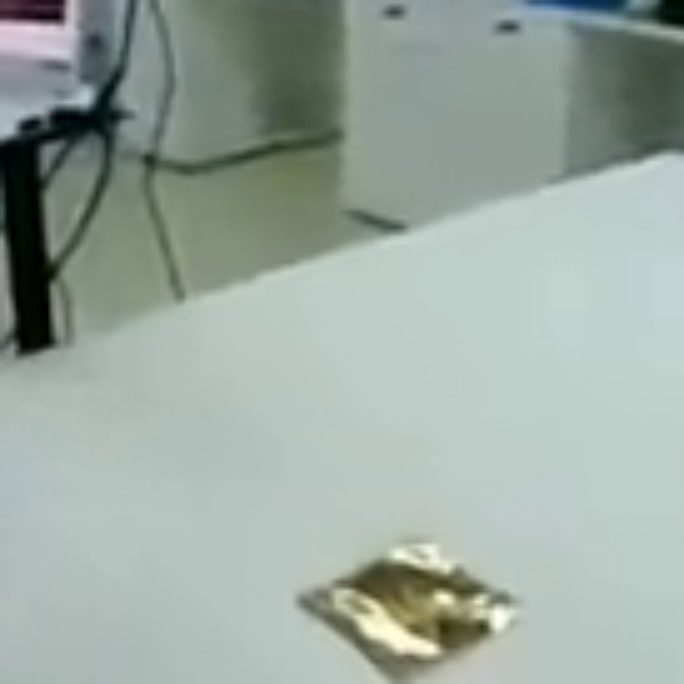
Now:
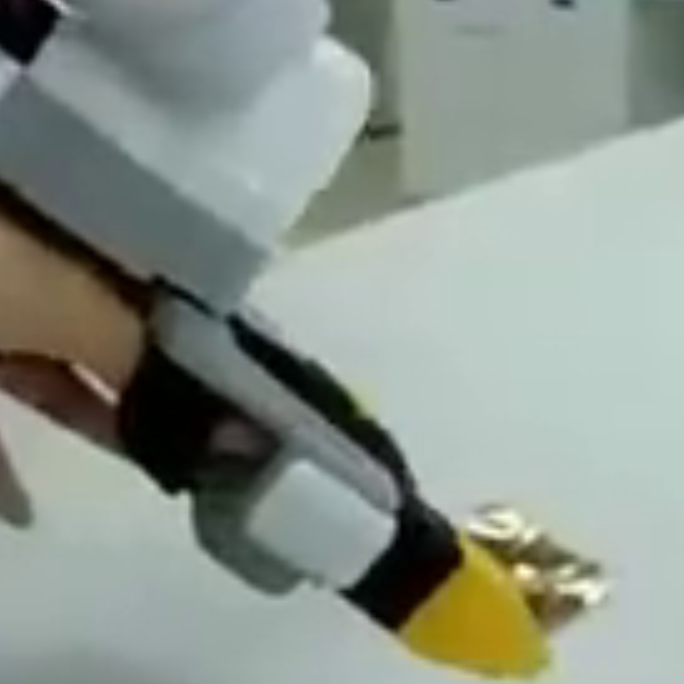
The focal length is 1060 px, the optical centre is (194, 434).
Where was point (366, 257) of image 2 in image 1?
[311, 289]
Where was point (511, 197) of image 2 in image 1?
[447, 239]
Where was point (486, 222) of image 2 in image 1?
[423, 263]
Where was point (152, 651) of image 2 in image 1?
[123, 648]
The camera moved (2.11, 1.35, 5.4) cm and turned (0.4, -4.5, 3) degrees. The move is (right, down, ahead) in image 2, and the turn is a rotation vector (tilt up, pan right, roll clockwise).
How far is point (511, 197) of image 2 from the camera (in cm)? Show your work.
Same point in image 1: (447, 239)
Lens distortion: too large to triangulate
Depth by eye: about 71.3 cm
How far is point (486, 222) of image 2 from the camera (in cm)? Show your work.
Same point in image 1: (423, 263)
Lens distortion: too large to triangulate
Depth by eye: about 66.9 cm
